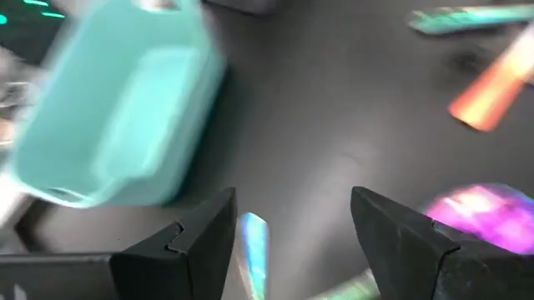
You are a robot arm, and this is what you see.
From where the picture was taken, the iridescent handle near <253, 249> is about twenty-two centimetres away.
Relative to the gripper, the iridescent handle near <253, 249> is on the left.
